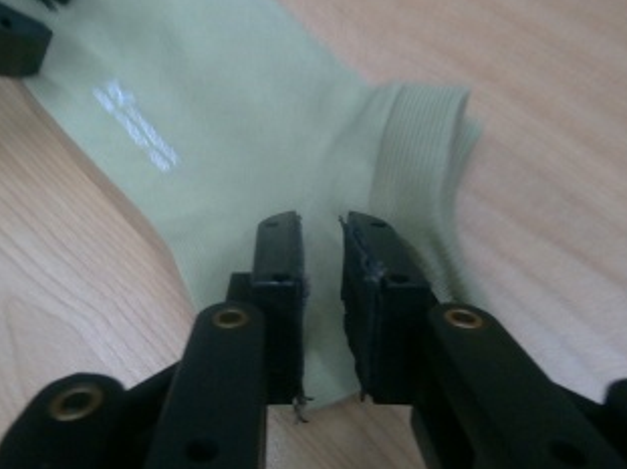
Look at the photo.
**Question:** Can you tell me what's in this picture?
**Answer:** A black two-fingered gripper is over a pale green piece of fabric with a ribbed cuff and a small patch of white markings, lying on a light wood-grain surface.

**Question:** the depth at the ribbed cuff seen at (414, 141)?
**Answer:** 0.100m

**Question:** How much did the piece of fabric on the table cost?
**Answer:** The photo can't tell me what the fabric cost.

